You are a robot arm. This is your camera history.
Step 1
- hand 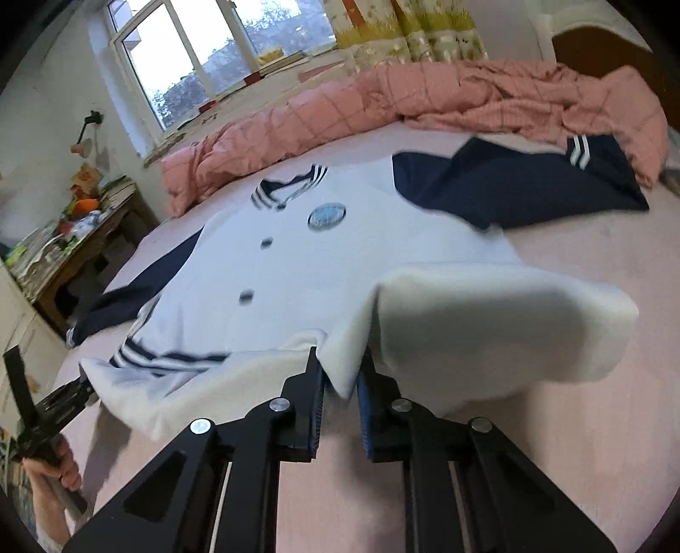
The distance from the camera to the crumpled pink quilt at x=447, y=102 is 0.497 meters.
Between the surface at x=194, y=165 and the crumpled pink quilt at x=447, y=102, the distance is 0.831 meters.
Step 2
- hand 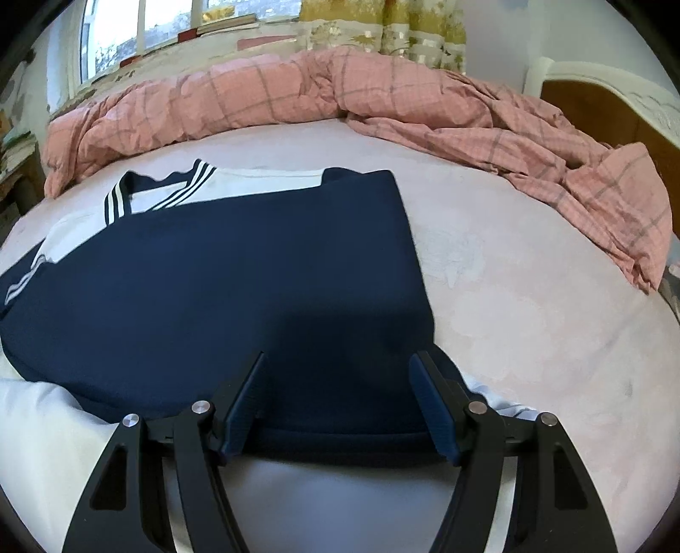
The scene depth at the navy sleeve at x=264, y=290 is 0.147 meters.
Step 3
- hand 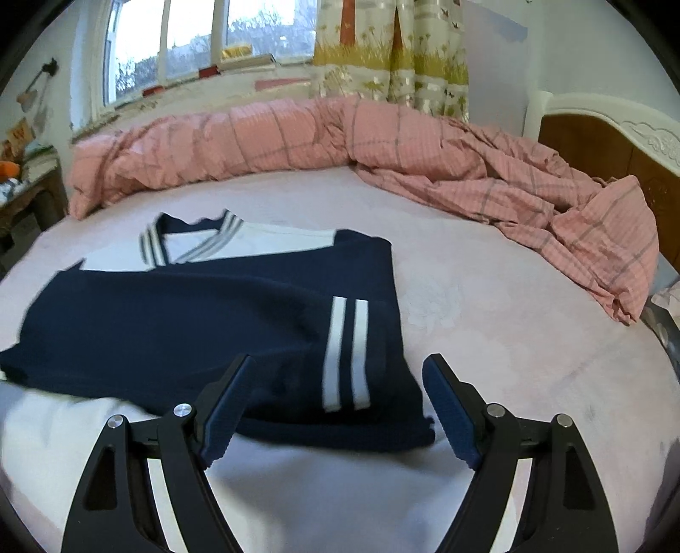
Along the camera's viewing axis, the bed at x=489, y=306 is 0.256 meters out.
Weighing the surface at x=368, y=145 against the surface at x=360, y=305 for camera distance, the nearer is the surface at x=360, y=305.
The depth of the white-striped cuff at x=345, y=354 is 0.185 meters.
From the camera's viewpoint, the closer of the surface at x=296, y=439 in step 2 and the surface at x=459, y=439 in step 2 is the surface at x=459, y=439 in step 2.
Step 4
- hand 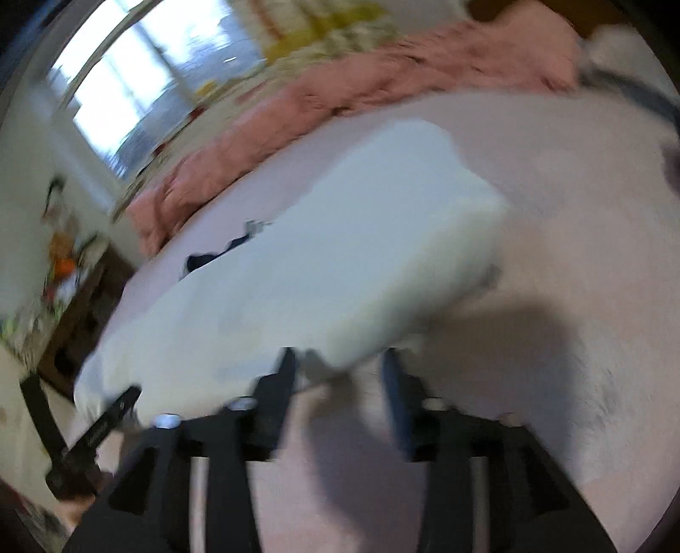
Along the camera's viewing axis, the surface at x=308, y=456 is 0.120 meters out.
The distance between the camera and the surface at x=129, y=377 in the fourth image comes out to 0.233 meters.
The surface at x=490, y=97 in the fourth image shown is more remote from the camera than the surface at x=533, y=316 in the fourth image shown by 0.213 meters.
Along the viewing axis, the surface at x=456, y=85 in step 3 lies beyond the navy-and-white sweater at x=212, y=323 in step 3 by 0.469 meters.
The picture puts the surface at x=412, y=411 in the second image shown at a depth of 0.106 meters.
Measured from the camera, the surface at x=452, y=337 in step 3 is 0.225 meters away.
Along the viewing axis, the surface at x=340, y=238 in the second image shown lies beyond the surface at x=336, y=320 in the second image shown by 0.037 meters.
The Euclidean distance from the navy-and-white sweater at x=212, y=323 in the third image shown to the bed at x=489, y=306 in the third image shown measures 0.283 meters.
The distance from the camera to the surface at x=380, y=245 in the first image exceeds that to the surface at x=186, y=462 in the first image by 0.239 meters.
